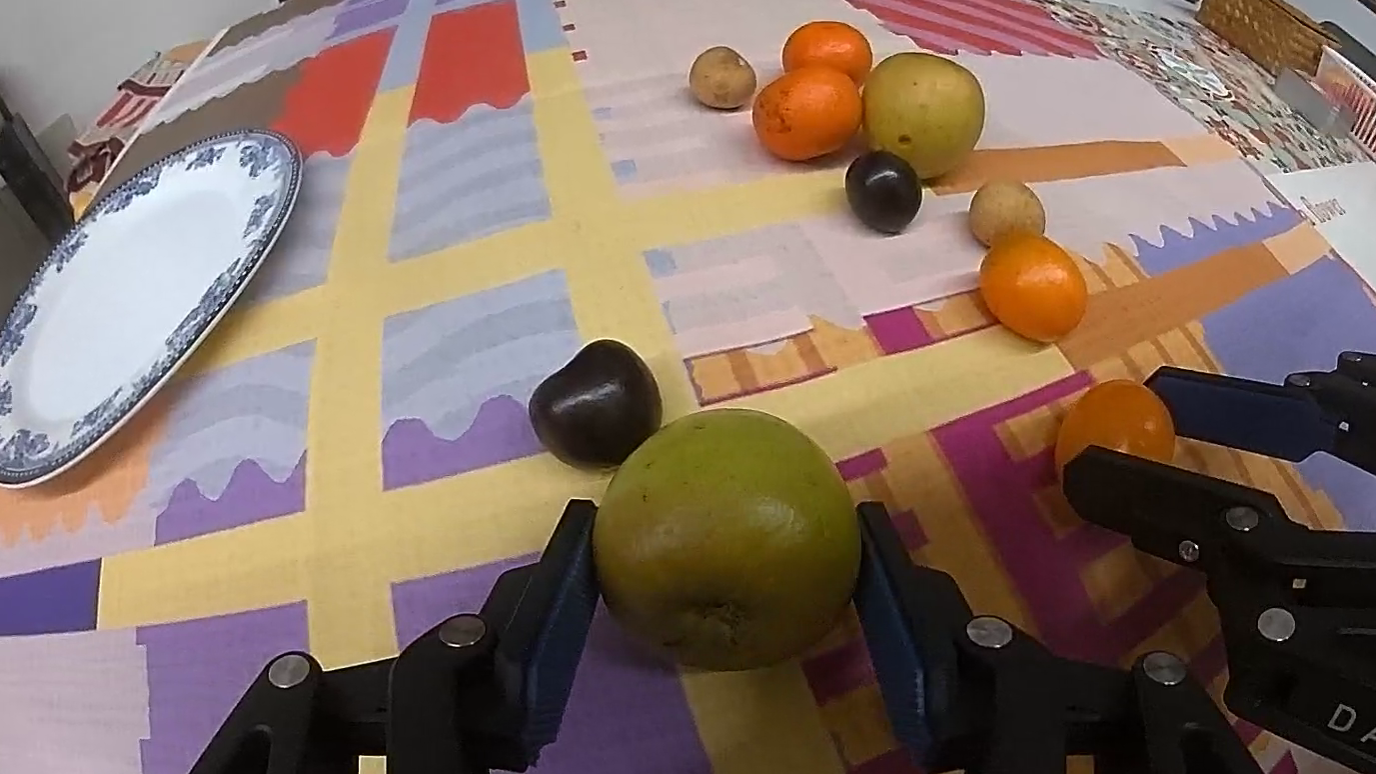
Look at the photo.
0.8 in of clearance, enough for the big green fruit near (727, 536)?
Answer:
no
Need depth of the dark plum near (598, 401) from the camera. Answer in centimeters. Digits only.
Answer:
13.1
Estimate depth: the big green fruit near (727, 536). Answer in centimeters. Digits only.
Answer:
9.0
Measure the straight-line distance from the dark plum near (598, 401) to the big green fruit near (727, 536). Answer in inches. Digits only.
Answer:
2.1
